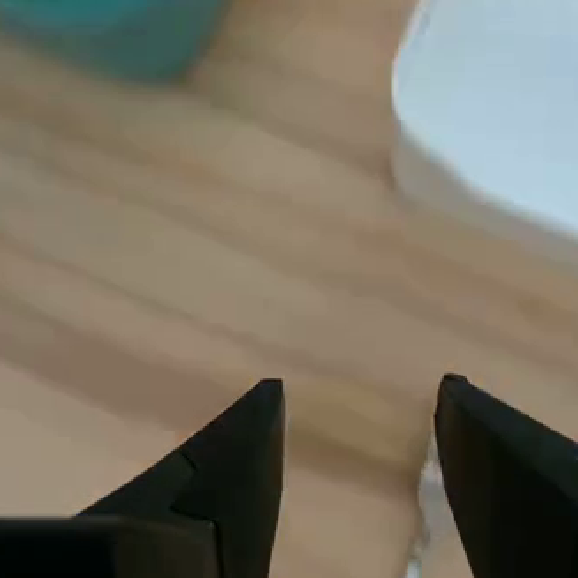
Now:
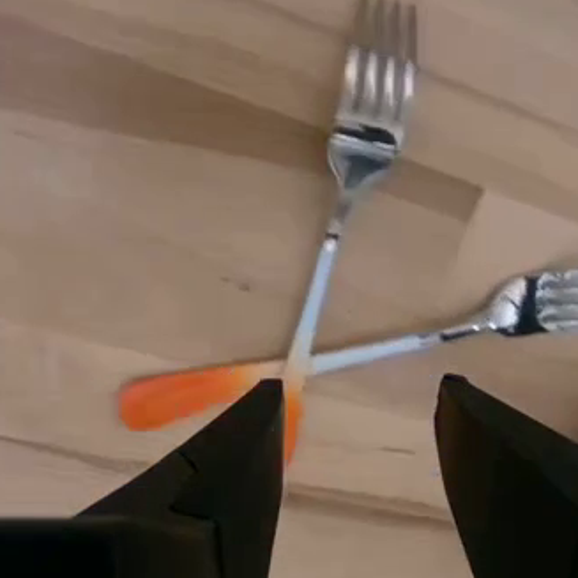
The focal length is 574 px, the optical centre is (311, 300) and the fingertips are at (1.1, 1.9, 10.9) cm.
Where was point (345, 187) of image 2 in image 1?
[427, 518]
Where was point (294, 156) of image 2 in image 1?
[393, 490]
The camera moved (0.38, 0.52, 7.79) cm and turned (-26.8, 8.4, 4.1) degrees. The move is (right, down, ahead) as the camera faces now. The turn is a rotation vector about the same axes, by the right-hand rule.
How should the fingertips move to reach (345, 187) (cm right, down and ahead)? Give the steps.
In image 1: (427, 518)
Lens distortion: too large to triangulate
Depth by eye ~ 18.7 cm
Right of the camera = (x - centre x) * depth / focal length = (345 - 311) * 18.7 / 574 = 1.1 cm
Down from the camera = (y - centre y) * depth / focal length = (187 - 300) * 18.7 / 574 = -3.7 cm
From the fingertips = (right, down, depth) - fingertips = (1.1, -3.7, 18.7) - (1.1, 1.9, 10.9) = (0.0, -5.6, 7.8) cm
Between the fingers? no
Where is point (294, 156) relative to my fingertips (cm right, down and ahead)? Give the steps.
In image 1: (393, 490)
Lens distortion: small
With the camera's turn undone = (393, 490) rotated by (26.8, -8.4, -4.1) degrees = (309, 211)
Disparity in y = 211 - 156 = 55 px
Pixels from centre = 211 - 300 = -89 px
Depth = (focal length * move down - pixels from centre * move ahead) / disparity = (574 * 0.52 - (-89) * 7.79) / 55 = (298.48 - (-693.31)) / 55 = 991.79 / 55 = 18.0 cm
Right of the camera = (x - centre x) * depth / focal length = (294 - 311) * 18.0 / 574 = -0.5 cm
Down from the camera = (y - centre y) * depth / focal length = (156 - 300) * 18.0 / 574 = -4.5 cm
From the fingertips = (right, down, depth) - fingertips = (-0.5, -4.5, 18.0) - (1.1, 1.9, 10.9) = (-1.6, -6.4, 7.1) cm
Between the fingers? no
